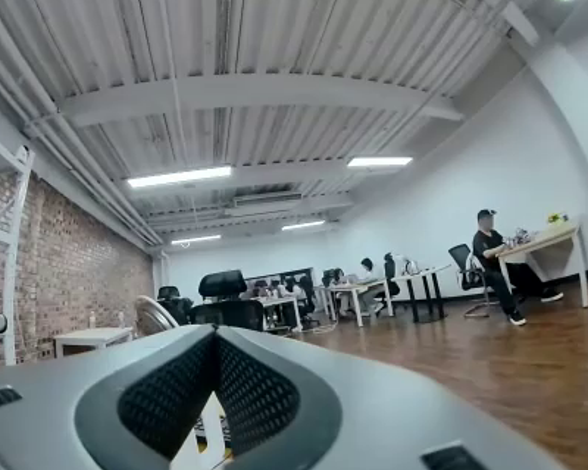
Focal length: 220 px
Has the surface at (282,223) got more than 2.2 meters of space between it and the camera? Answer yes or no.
yes
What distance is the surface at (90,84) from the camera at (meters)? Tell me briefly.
1.12 meters, roughly.
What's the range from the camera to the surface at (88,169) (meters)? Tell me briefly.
Somewhere near 1.71 meters.
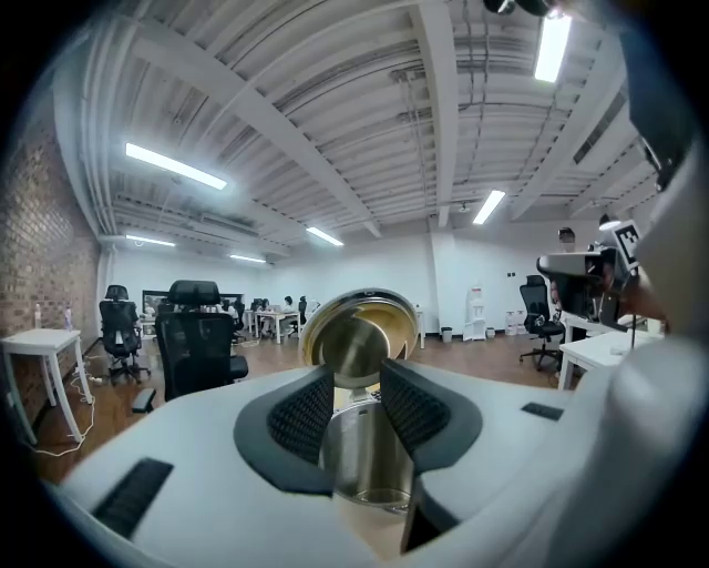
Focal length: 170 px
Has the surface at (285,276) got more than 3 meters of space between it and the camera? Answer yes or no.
yes
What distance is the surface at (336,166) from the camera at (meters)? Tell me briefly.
2.11 meters, roughly.
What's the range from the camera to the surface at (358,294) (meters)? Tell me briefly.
Somewhere near 0.15 meters.
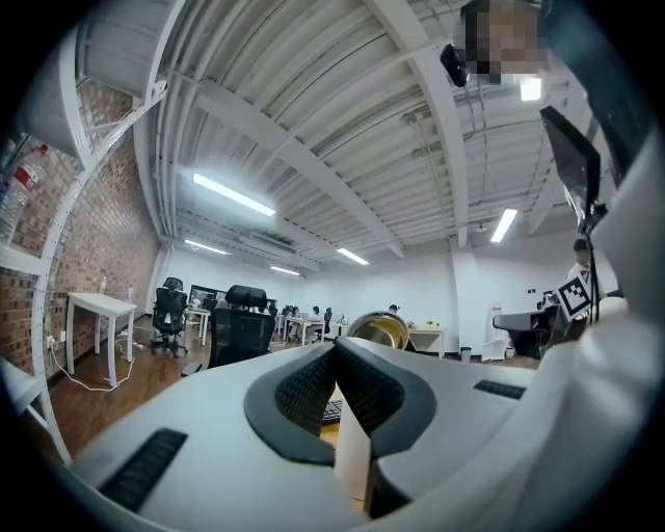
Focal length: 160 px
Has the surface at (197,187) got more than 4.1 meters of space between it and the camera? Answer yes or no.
no
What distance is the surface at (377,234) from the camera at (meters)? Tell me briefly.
3.12 meters, roughly.
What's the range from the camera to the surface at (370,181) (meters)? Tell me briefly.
Somewhere near 2.15 meters.
